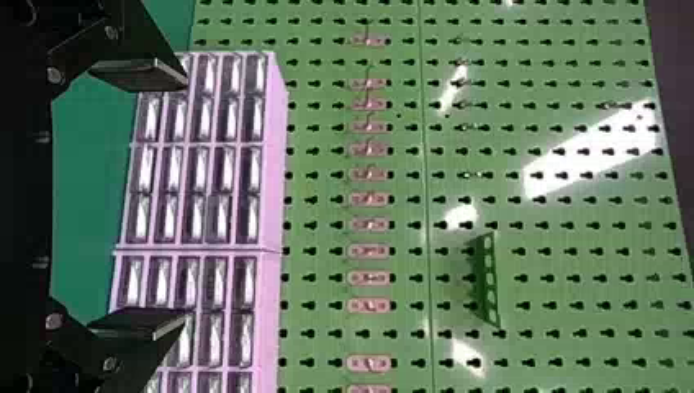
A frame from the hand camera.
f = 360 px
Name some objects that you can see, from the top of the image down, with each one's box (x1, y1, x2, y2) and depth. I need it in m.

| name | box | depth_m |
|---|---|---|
| green pegboard | [192, 0, 694, 393] | 0.686 |
| purple drawer cabinet | [110, 52, 288, 393] | 0.524 |

